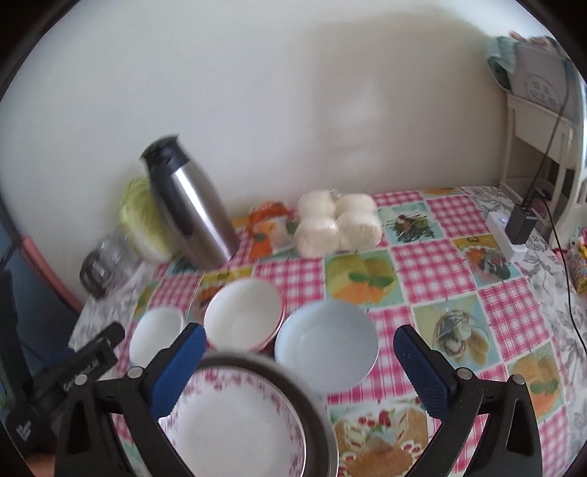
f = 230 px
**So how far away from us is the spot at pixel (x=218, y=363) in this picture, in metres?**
Roughly 0.233 m from the viewpoint.

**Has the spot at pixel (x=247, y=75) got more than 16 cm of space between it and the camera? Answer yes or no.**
yes

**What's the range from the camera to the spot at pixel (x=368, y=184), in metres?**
I'd say 0.525 m.

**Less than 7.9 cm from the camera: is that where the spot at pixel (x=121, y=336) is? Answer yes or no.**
no

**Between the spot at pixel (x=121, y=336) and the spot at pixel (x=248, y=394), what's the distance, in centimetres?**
My estimate is 15.2 cm.

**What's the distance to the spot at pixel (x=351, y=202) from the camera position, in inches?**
Depth: 14.9 in.

